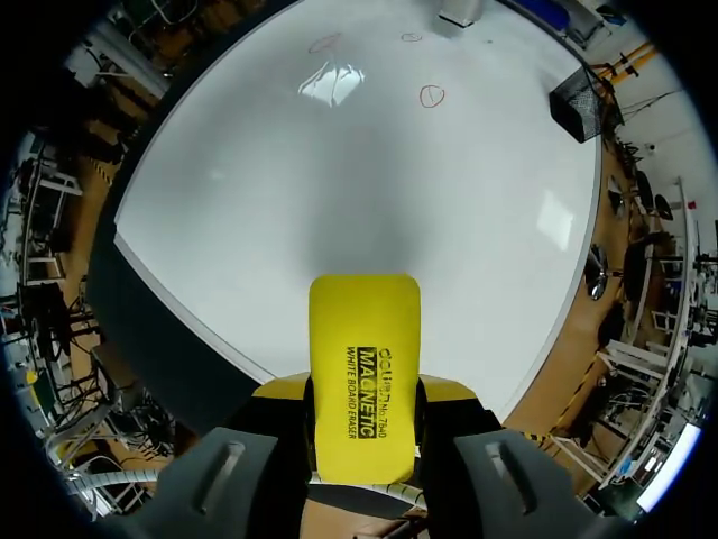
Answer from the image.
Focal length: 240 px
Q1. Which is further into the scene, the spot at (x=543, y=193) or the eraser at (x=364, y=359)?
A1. the spot at (x=543, y=193)

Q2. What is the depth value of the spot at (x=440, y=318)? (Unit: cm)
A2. 20.3 centimeters

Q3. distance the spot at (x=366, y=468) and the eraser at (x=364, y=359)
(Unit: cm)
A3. 5.7 centimeters

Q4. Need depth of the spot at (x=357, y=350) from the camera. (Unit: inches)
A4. 3.9 inches

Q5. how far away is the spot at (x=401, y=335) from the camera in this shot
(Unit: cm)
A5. 10.0 centimeters

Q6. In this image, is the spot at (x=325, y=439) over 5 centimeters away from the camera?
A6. yes

